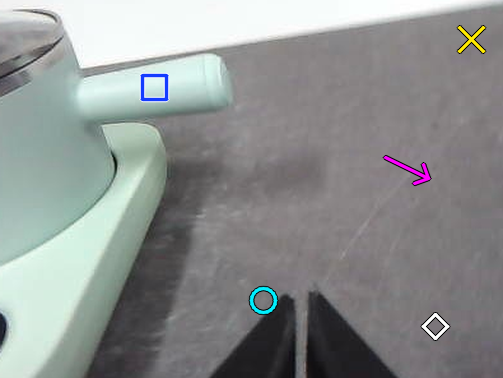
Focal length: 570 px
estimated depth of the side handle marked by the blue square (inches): 12
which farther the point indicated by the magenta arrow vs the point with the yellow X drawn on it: point with the yellow X drawn on it
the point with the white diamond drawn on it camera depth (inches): 11
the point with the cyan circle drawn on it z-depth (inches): 12
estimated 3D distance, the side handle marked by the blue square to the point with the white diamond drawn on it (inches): 7
